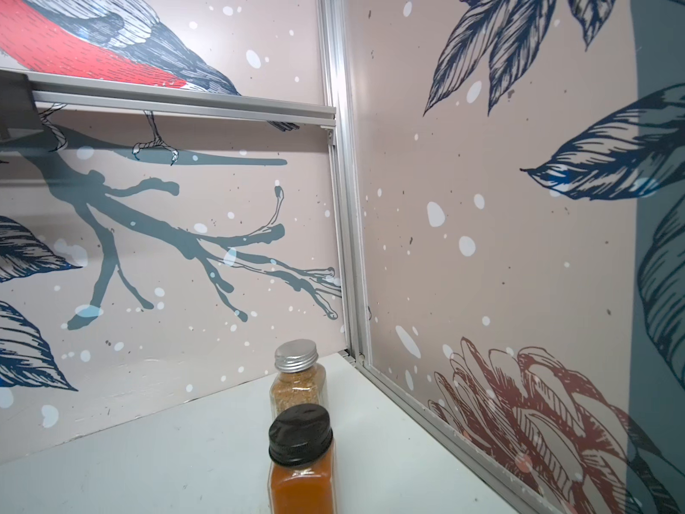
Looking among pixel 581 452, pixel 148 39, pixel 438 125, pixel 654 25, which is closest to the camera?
pixel 654 25

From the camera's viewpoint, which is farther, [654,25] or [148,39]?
[148,39]

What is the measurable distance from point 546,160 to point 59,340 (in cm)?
66.8

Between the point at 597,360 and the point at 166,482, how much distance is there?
480 millimetres

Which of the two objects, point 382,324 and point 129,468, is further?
point 382,324

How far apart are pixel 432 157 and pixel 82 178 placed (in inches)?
19.69

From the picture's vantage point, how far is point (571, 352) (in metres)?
0.261

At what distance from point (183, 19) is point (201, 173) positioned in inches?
8.81

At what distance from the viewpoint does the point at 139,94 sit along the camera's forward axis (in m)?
0.411

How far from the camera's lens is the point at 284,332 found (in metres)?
0.602

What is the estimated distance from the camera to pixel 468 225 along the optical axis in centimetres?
34.7

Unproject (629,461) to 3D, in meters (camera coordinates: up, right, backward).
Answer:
(-0.160, 0.241, -0.229)

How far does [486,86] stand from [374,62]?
225 mm

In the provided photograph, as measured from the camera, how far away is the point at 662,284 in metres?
0.198

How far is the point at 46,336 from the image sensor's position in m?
0.440

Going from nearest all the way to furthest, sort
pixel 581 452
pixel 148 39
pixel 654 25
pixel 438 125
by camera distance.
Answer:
pixel 654 25 → pixel 581 452 → pixel 438 125 → pixel 148 39

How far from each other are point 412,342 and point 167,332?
0.419 m

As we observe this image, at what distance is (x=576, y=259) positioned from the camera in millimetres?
247

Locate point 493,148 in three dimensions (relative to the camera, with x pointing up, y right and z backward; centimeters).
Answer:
(10.7, 16.2, -30.1)

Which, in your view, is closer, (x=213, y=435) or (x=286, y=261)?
(x=213, y=435)

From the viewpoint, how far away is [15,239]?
41.4cm

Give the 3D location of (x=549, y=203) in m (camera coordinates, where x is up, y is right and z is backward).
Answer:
(0.046, 0.194, -0.260)

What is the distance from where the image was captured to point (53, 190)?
1.386 ft
